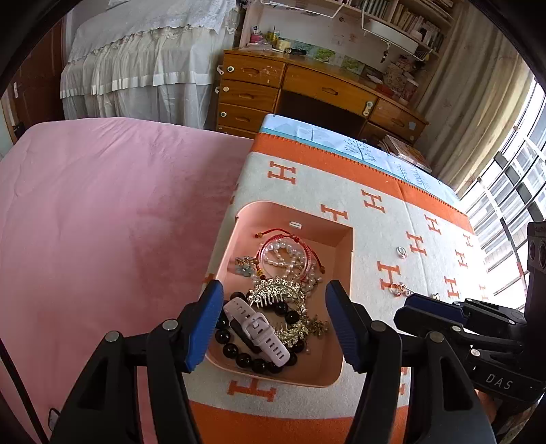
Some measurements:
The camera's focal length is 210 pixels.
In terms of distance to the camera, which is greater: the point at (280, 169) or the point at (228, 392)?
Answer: The point at (280, 169).
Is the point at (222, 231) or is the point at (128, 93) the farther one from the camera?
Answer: The point at (128, 93).
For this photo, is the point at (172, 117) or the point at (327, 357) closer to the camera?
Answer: The point at (327, 357).
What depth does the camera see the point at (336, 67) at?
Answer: Roughly 40 in.
